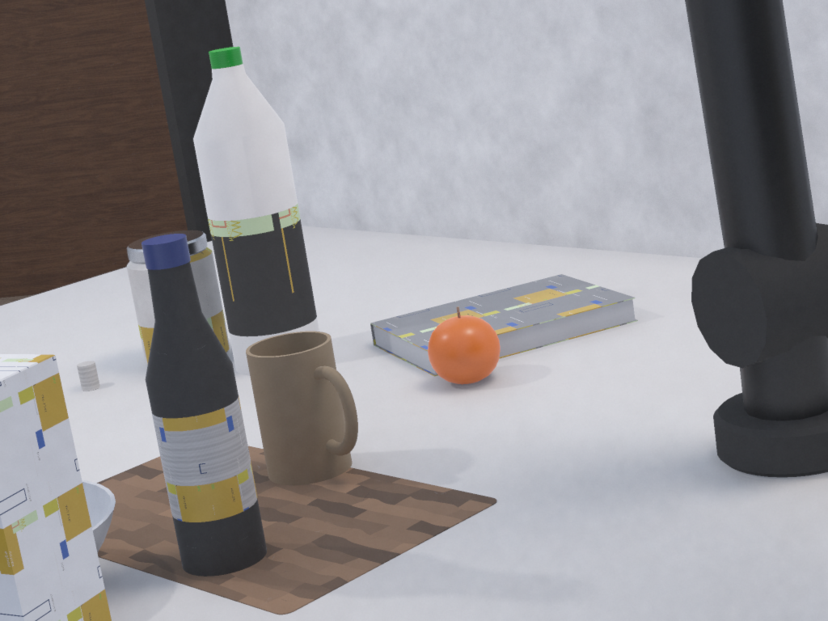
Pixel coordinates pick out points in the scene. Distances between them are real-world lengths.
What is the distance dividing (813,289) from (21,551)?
55.2 cm

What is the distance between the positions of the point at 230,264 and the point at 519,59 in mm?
509

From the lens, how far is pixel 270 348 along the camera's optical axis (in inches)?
51.57

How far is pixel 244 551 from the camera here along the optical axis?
112.9cm

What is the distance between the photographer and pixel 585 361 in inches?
58.30

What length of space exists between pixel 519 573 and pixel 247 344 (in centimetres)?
59.8

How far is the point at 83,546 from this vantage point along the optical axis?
0.988 m

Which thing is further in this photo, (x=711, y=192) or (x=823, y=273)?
(x=711, y=192)

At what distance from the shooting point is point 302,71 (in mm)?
2208

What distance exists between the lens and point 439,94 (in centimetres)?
202.1

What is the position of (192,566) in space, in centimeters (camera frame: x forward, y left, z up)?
(113.2, 15.3, -17.6)

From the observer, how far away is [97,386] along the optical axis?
5.371 feet

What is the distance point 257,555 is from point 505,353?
45.9 cm

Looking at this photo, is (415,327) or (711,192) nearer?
(415,327)

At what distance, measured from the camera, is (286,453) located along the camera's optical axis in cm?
127.2

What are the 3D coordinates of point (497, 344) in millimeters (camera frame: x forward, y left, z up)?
(1457, -74, -30)

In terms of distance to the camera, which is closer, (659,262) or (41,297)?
(659,262)
